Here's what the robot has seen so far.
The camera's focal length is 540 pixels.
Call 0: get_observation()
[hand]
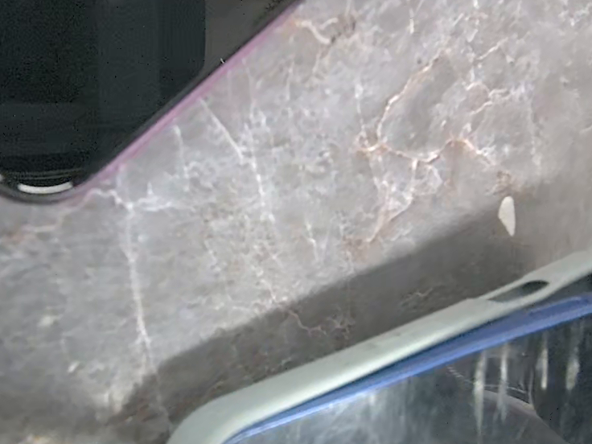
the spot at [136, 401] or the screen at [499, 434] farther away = the screen at [499, 434]
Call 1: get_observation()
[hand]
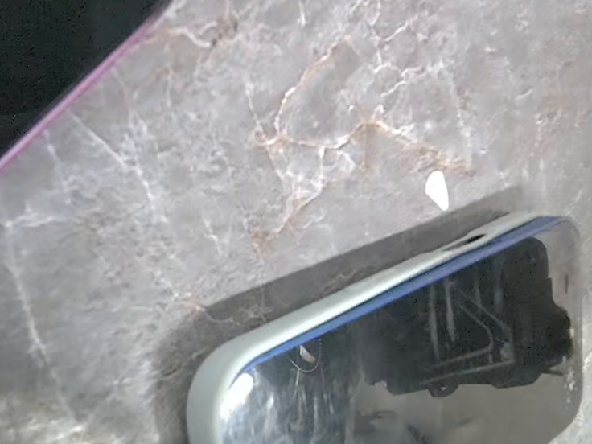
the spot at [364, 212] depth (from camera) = 147 millimeters
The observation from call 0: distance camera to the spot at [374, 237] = 126 millimeters
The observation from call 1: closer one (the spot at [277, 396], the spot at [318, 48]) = the spot at [277, 396]
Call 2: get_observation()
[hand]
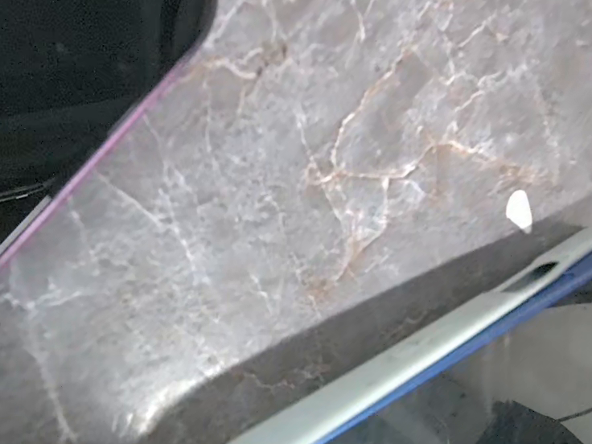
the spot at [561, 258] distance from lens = 147 millimeters
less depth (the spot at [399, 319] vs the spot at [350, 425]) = the spot at [350, 425]
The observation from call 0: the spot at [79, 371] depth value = 79 millimeters
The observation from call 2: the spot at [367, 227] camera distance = 116 millimeters
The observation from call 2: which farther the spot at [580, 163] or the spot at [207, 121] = the spot at [580, 163]
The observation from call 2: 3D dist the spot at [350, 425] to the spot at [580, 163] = 109 millimeters
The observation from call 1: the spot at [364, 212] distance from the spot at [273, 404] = 58 millimeters
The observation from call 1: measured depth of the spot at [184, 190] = 110 millimeters
